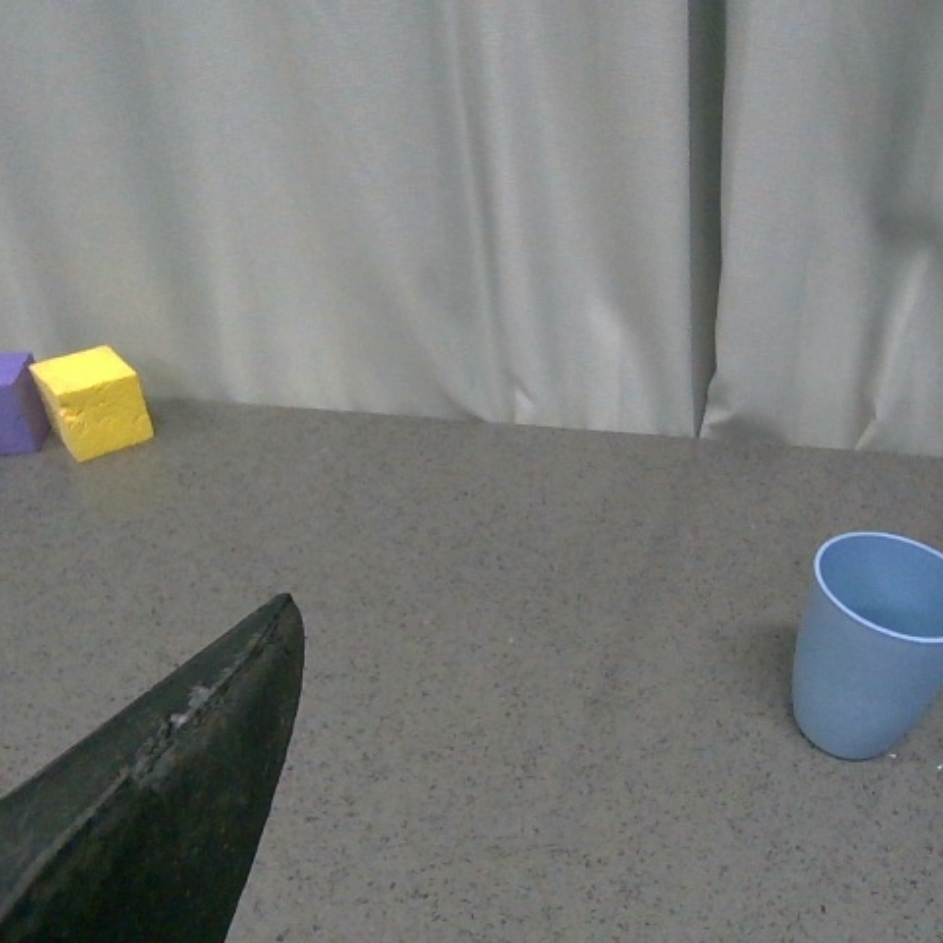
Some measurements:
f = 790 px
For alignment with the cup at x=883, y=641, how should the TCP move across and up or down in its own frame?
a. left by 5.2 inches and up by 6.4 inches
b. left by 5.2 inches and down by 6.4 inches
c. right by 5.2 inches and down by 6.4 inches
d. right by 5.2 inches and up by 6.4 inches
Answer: c
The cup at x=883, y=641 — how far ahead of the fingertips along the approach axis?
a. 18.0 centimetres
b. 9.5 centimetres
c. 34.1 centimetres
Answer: a
